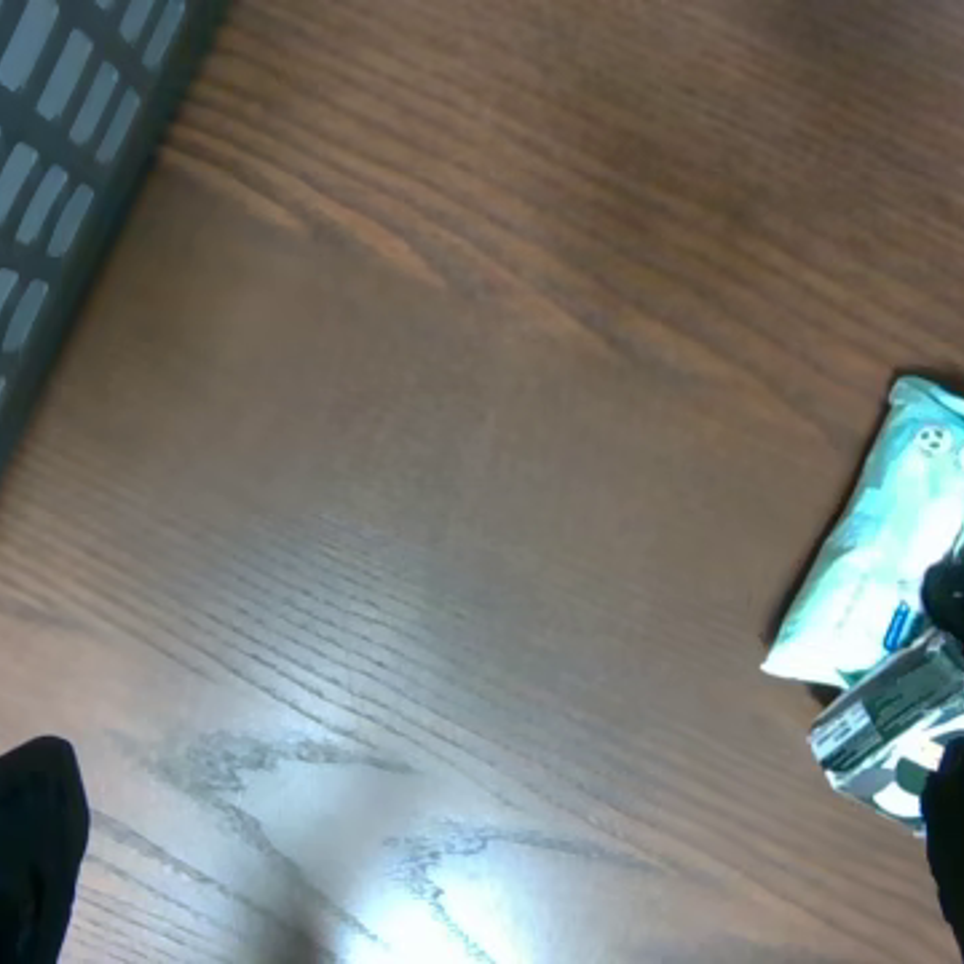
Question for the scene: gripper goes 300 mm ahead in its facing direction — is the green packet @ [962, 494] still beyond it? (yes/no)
no

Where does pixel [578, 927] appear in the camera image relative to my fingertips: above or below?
below

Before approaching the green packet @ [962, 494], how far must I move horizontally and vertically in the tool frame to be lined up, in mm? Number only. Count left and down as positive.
[-168, 67]

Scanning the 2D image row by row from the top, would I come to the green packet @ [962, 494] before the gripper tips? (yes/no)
yes

